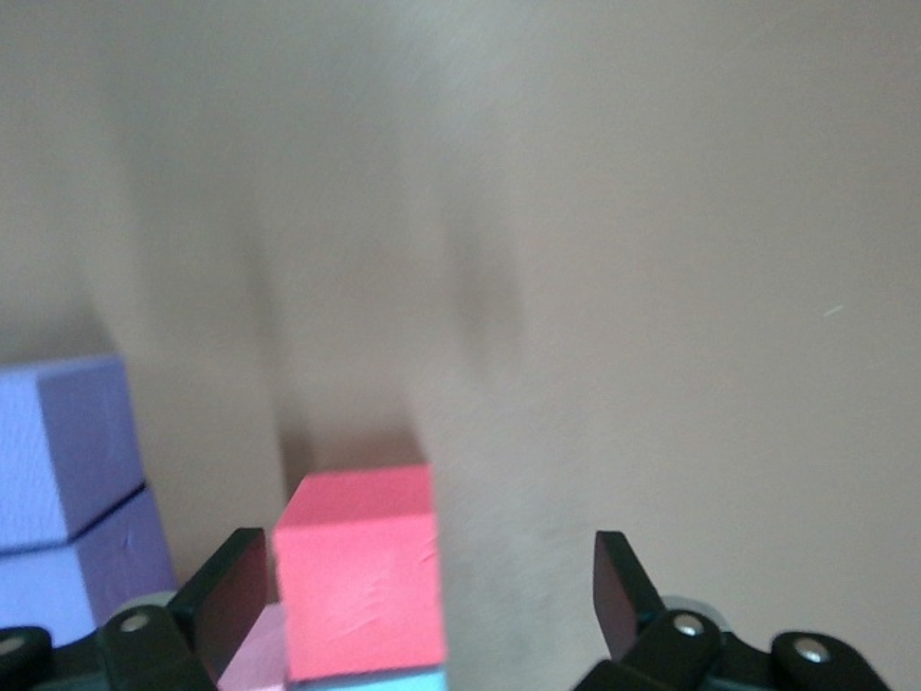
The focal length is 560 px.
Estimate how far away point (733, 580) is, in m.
0.29
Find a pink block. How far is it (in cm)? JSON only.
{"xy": [356, 533], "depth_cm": 19.2}
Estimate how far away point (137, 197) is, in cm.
24.2
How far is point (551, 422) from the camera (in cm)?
26.8
